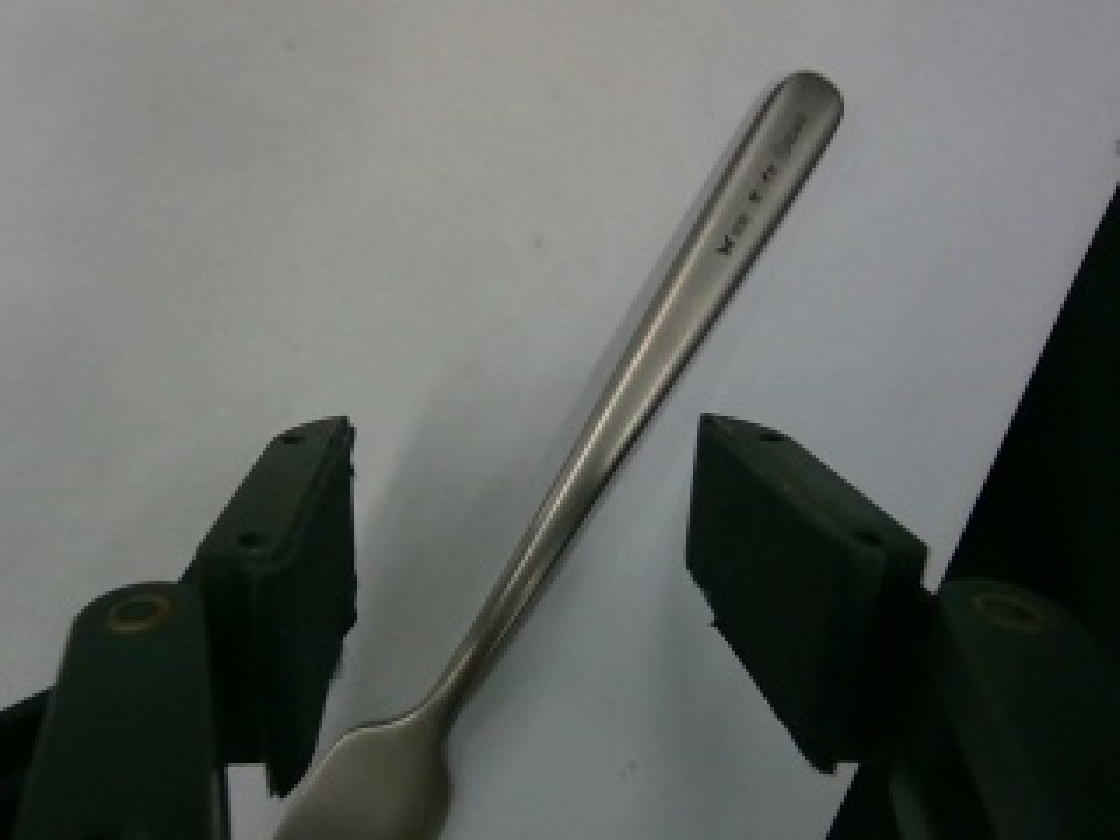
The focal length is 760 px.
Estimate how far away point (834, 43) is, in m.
0.14
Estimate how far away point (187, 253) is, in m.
0.13
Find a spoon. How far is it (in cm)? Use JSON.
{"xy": [376, 789], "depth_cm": 12.5}
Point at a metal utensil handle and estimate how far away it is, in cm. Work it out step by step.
Pixel: (785, 141)
Edge pixels: (433, 701), (821, 80)
Size in the image = sqrt((821 - 433)**2 + (701 - 80)**2) = 732 px
Real size ~ 12.9 cm
Distance = focal length * real size / size in the image = 760 * 12.9 / 732 = 13.4 cm
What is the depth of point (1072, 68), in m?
0.14
